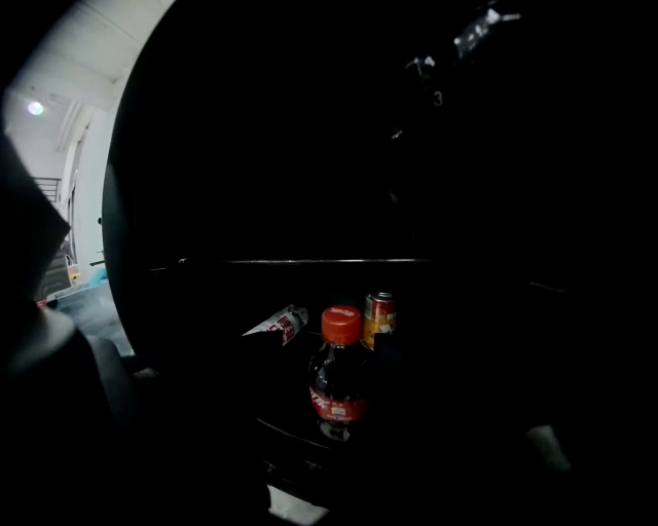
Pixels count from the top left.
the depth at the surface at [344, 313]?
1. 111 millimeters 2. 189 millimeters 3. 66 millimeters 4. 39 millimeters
1
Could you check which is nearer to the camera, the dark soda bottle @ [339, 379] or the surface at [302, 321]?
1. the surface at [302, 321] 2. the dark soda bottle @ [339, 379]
2
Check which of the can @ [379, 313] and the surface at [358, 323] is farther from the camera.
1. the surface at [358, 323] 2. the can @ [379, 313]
2
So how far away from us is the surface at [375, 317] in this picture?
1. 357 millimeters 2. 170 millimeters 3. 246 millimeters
3
